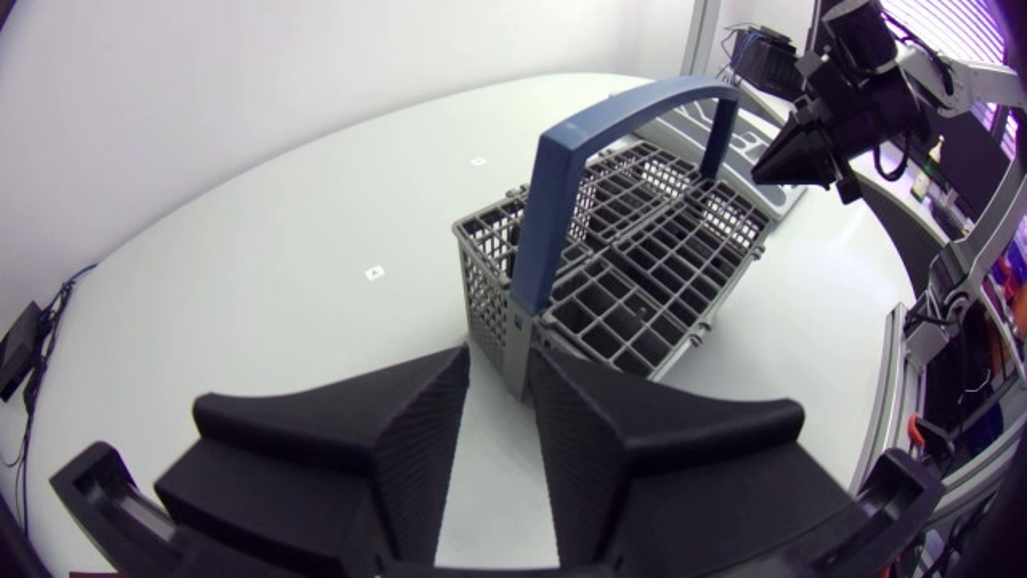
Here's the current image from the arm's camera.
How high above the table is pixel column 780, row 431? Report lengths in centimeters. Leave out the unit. 22.4
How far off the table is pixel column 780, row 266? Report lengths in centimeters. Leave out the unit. 0.0
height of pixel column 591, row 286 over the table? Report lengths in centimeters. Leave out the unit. 12.1
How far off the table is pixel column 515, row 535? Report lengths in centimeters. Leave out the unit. 0.0
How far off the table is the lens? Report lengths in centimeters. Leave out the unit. 26.6
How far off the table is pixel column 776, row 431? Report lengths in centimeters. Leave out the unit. 22.4
